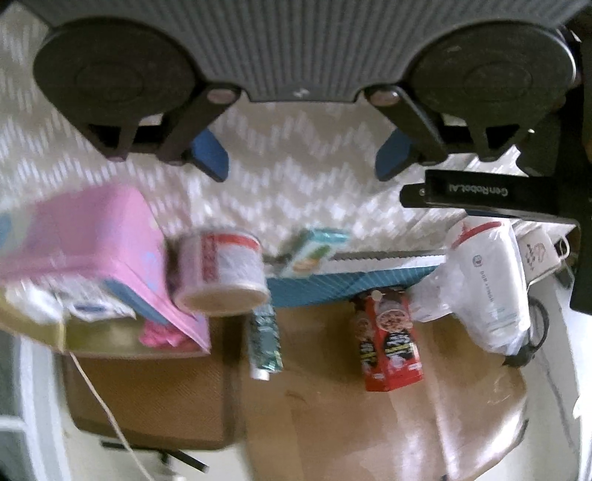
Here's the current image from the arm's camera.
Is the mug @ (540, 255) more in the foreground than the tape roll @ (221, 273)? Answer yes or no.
no
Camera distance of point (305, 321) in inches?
The camera is 20.8 inches from point (305, 321).
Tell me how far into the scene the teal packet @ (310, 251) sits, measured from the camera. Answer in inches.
10.3 inches.
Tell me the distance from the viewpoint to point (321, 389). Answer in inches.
Its depth is about 18.6 inches.
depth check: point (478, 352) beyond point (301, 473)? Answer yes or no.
yes
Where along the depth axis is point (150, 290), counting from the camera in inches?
About 6.6 inches.
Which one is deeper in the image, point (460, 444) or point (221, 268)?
Point (460, 444), I'd say.
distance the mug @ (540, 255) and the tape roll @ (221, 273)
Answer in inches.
Estimated: 20.1 inches.
